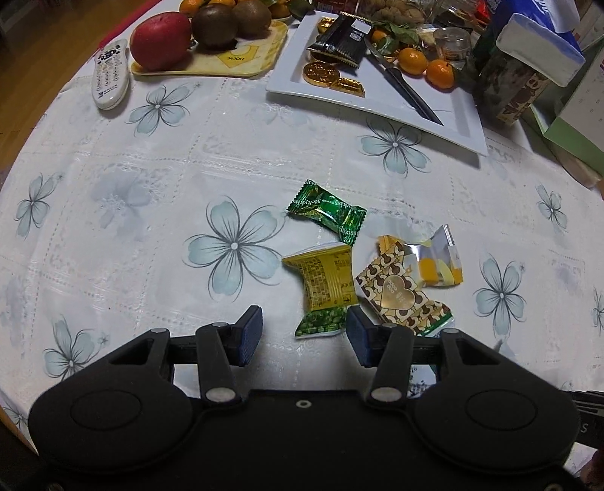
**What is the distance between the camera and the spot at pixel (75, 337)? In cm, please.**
Approx. 17.0 cm

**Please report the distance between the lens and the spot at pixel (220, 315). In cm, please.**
Approx. 19.4 cm

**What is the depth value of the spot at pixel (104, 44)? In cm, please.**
Approx. 29.2 cm

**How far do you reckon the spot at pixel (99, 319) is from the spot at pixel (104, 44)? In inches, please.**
Approx. 18.0 in

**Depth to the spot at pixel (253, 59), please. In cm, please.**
Approx. 28.4 cm

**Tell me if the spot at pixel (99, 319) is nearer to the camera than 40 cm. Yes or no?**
Yes

